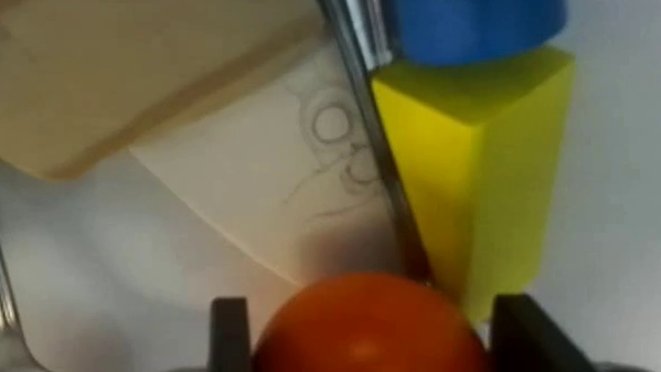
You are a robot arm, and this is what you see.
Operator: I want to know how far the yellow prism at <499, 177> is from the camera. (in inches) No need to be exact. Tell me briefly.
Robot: Roughly 7in.
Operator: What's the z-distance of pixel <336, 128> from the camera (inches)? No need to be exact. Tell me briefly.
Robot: Roughly 7in from the viewpoint.
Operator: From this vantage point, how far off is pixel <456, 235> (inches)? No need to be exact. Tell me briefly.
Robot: 7in, roughly.
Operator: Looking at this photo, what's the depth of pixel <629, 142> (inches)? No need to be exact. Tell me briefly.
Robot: 8in or so.
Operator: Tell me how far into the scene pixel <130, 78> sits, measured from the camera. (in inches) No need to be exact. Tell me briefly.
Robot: Depth: 6in.
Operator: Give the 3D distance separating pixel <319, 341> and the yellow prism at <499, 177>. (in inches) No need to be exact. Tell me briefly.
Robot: approx 2in
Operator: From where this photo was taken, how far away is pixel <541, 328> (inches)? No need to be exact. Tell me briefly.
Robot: 6in from the camera.
